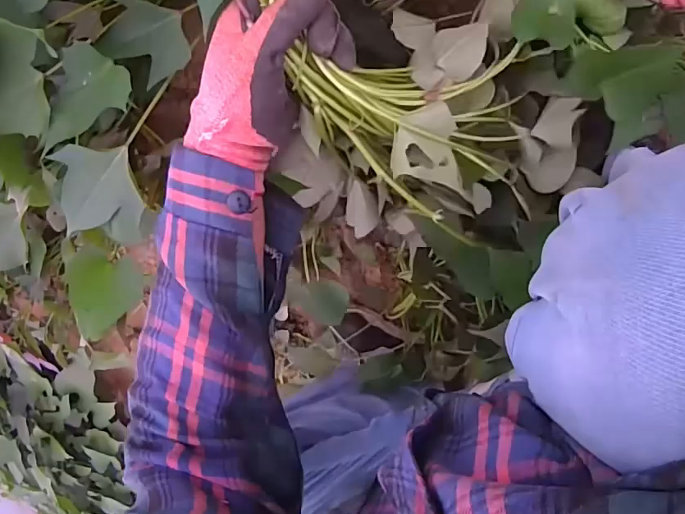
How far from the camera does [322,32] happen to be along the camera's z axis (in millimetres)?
279

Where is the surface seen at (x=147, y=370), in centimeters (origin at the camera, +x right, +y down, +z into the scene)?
(-12.4, 7.4, 30.3)

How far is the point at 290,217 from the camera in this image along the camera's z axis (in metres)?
0.399

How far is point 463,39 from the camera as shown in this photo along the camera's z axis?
0.330 meters

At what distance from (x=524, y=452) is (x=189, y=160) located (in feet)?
0.806

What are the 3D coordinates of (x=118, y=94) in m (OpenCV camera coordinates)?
(-0.168, -0.117, 0.338)

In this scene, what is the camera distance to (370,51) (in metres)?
0.390

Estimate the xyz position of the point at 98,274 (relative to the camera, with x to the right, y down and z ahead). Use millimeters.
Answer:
(-231, 21, 443)

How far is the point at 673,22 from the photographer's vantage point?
1.046 feet

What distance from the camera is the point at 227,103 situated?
0.921ft

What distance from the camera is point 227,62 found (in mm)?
271

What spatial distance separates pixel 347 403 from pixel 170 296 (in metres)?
0.327

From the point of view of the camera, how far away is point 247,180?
0.311m

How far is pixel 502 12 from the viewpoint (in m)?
0.313
